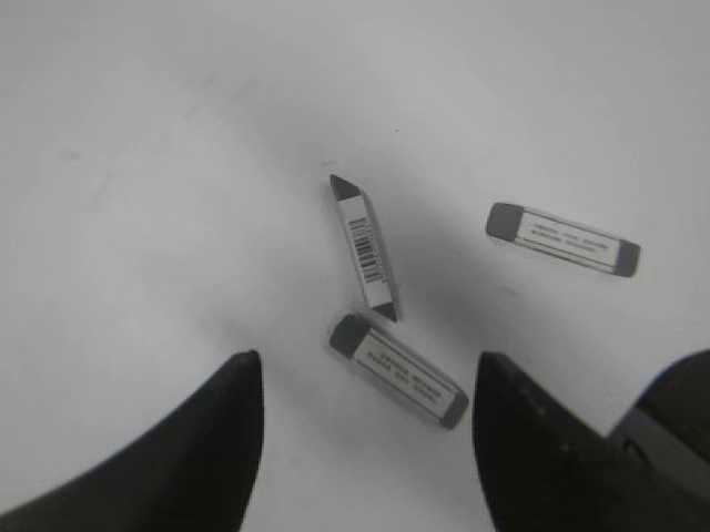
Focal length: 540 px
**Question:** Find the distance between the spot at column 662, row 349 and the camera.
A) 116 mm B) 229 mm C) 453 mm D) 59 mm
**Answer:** B

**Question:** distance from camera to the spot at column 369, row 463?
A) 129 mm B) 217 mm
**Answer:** B

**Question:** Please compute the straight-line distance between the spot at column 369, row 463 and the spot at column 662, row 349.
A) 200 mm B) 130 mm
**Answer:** B

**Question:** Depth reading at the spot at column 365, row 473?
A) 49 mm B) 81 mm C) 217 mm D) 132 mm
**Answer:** C

